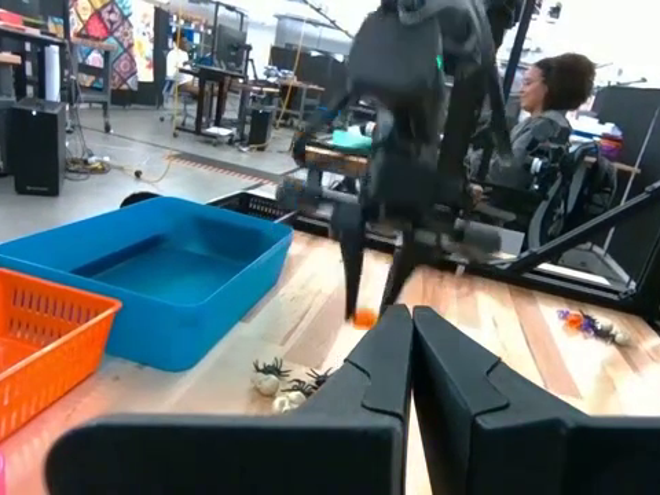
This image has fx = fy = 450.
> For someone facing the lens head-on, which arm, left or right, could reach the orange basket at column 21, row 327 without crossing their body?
Right.
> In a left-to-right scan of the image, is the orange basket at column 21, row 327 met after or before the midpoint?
Before.
